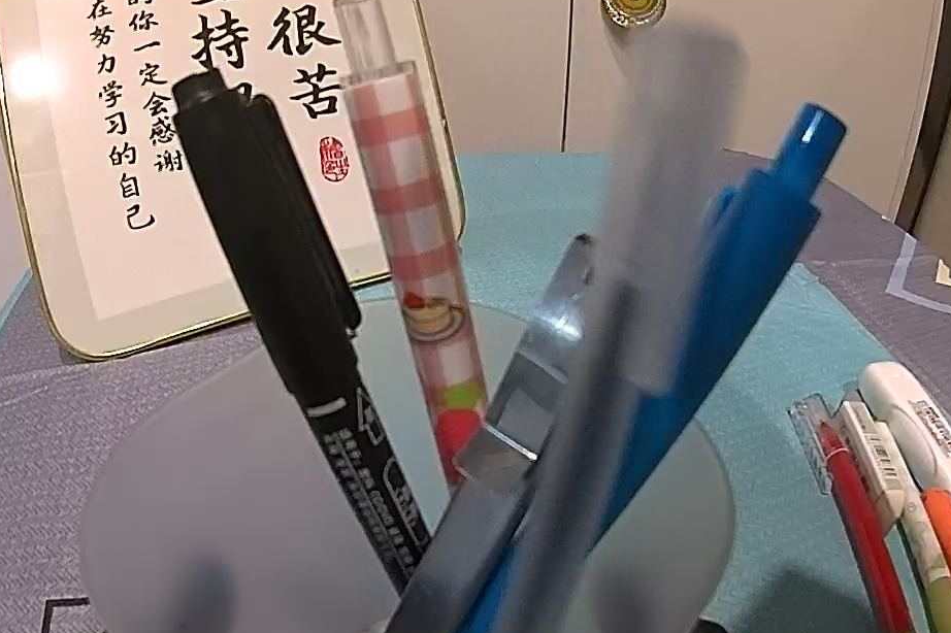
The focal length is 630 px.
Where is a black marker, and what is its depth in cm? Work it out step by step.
Position in the image: (296, 321)
Edges: (264, 346), (358, 308)
Size in the image = sqrt((358 - 264)**2 + (346 - 308)**2) = 101 px
Physical size ~ 1.4 cm
Depth = focal length * physical size / size in the image = 630 * 1.4 / 101 = 8.7 cm
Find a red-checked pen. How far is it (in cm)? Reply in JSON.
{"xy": [414, 237], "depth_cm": 8.2}
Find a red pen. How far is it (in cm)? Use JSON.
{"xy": [868, 536], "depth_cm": 15.9}
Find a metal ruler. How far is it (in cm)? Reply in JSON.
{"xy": [481, 486], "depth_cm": 7.7}
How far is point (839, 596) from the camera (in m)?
0.151
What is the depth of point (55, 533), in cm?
17.2
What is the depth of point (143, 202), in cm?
23.1
